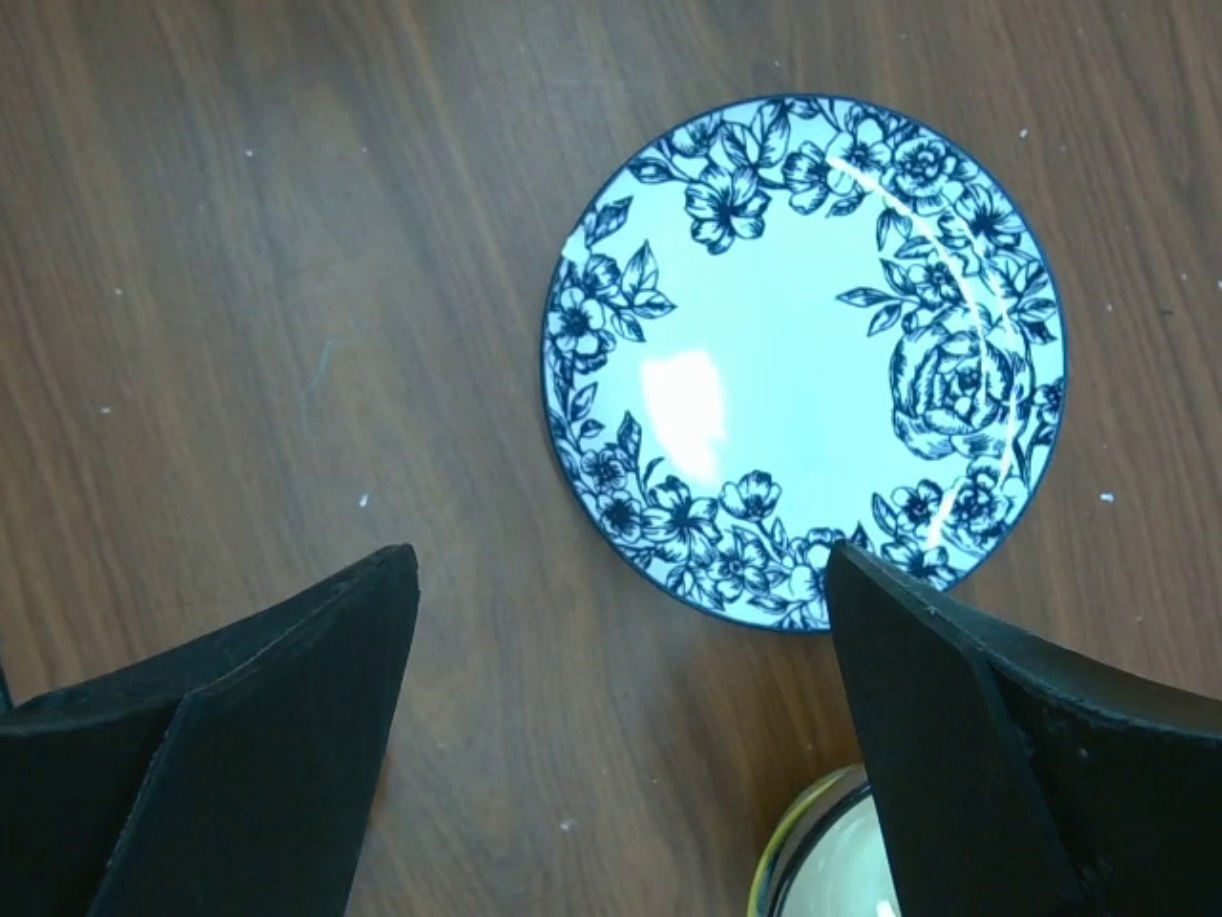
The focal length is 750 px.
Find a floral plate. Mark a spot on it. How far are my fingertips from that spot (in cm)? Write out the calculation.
Where the fingertips would meet: pixel (619, 560), depth ≈ 14.9 cm
Floral plate: pixel (804, 352), depth ≈ 31.7 cm
Forward = object depth - fingertip depth = 31.7 - 14.9 = 16.8 cm
Right of the fingertips ≈ 7.7 cm
Down from the fingertips ≈ -6.8 cm
Total distance = sqrt(forward^2 + right^2 + down^2) = sqrt(16.8^2 + 7.7^2 + (-6.8)^2) = 19.7 cm
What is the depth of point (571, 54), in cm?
31.6
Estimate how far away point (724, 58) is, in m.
0.321
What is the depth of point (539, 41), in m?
0.315
